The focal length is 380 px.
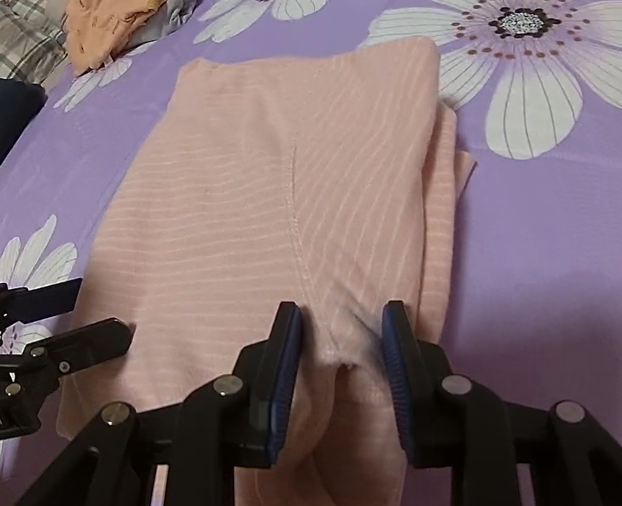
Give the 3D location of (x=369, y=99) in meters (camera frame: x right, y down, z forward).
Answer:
(0.026, -0.068, 0.157)

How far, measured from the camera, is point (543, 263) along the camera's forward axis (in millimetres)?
131

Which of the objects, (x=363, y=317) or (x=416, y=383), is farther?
(x=363, y=317)

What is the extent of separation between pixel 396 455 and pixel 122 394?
120mm

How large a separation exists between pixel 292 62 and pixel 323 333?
6.53 inches

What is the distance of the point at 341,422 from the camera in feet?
0.359

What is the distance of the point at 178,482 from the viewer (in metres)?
0.054

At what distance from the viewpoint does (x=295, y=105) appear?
7.27 inches

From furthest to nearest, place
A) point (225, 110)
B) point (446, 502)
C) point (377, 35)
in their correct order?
1. point (377, 35)
2. point (225, 110)
3. point (446, 502)

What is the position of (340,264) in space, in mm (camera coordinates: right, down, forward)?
(10, 4, 129)

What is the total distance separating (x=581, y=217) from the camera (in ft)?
0.432

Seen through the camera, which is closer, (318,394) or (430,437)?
(430,437)

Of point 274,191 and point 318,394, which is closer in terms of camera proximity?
point 318,394

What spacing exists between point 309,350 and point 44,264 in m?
0.287

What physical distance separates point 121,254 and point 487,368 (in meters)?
0.176

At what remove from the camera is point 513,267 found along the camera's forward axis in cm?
13.6

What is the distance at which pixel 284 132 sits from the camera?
0.580ft

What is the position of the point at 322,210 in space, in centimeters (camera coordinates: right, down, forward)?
(0.4, -1.6, 14.0)

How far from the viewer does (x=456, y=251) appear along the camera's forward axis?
5.93 inches

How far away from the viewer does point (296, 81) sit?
0.639 ft

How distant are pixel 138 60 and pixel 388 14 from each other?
0.364 metres

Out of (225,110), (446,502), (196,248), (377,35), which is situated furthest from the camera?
(377,35)

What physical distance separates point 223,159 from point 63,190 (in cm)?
26.5
